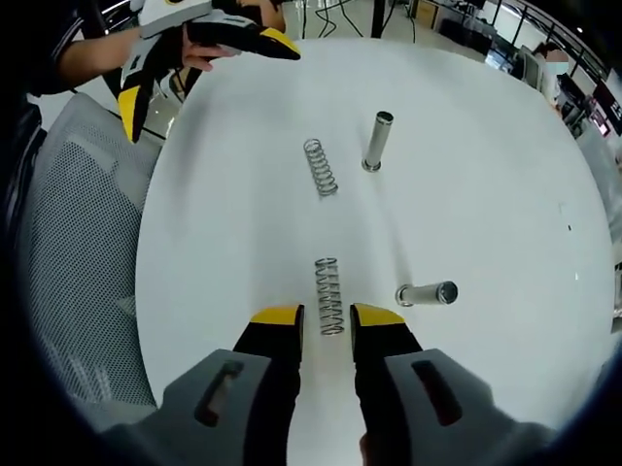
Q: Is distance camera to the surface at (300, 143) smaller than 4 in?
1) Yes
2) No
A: 2
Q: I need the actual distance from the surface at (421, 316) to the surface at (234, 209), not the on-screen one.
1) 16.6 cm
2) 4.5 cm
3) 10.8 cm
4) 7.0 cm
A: 1
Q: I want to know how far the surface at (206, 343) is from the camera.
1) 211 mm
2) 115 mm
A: 2
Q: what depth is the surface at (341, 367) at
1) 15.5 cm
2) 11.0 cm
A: 2
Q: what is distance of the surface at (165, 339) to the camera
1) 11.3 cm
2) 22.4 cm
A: 1
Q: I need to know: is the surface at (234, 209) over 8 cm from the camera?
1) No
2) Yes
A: 2
